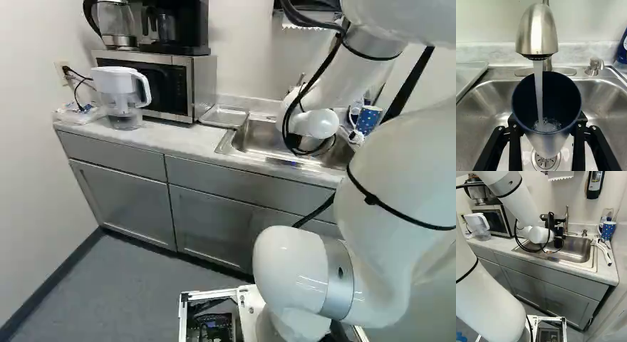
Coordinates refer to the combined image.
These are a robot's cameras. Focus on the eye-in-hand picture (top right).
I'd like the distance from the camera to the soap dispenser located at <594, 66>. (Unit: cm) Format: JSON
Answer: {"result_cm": 30}
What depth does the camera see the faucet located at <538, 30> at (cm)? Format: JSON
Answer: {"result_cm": 9}
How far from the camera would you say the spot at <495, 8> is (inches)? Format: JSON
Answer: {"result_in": 12}
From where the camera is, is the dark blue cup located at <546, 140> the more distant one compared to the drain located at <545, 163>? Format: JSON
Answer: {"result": false}
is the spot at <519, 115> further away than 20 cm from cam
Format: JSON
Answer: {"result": false}
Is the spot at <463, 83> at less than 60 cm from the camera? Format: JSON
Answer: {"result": true}
